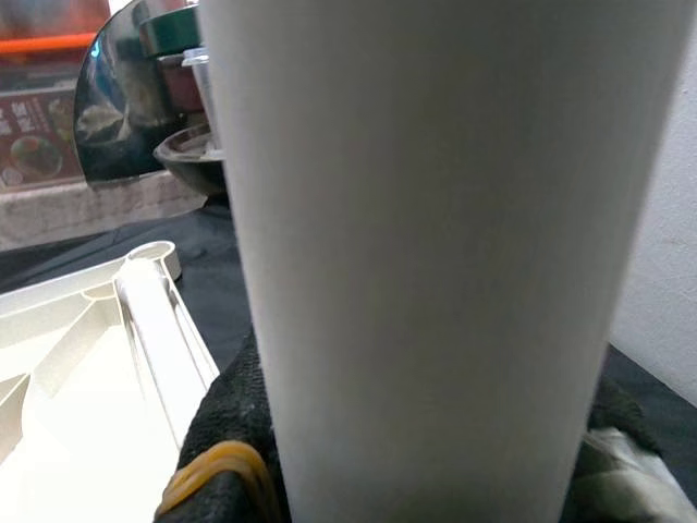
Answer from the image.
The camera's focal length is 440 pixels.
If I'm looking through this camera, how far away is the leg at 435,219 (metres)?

Roughly 0.048 metres from the viewpoint.

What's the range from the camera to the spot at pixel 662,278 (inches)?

It's roughly 12.3 inches from the lens.

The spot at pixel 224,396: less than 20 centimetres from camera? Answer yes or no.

yes

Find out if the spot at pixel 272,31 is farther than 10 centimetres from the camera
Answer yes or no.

no

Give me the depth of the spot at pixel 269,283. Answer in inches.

That's 2.2 inches.

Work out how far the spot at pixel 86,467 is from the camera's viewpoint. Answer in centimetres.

28.2 centimetres from the camera.

